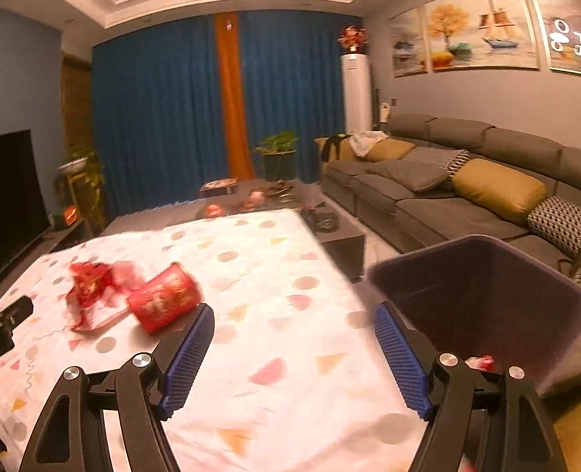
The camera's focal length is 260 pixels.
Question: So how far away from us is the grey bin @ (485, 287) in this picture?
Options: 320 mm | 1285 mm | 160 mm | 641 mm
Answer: 320 mm

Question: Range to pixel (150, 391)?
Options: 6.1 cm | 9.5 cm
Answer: 6.1 cm

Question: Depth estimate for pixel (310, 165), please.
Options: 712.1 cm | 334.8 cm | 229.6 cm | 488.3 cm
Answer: 334.8 cm

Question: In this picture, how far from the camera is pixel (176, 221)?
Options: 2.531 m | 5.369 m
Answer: 2.531 m

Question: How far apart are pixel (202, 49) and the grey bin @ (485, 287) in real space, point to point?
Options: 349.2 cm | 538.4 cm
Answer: 349.2 cm

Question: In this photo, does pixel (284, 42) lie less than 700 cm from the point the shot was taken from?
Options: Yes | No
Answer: Yes

